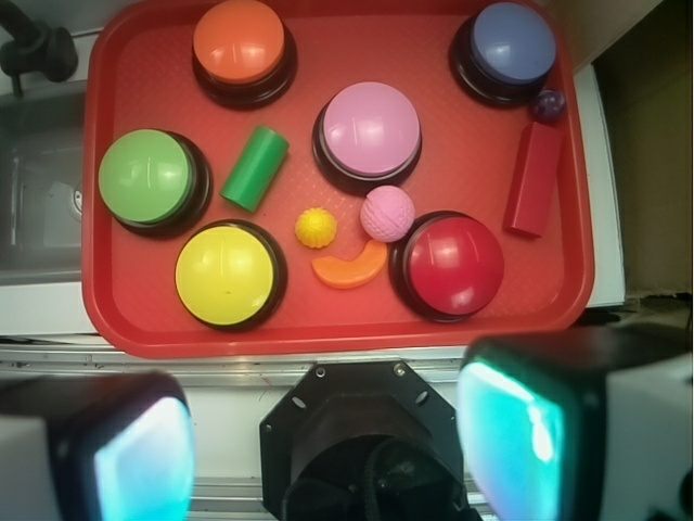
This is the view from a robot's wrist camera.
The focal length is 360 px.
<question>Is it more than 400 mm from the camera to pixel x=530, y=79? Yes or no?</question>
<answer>no</answer>
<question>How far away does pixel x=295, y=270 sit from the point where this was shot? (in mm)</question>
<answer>286 mm</answer>
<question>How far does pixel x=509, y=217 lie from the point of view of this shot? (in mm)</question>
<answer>289 mm</answer>
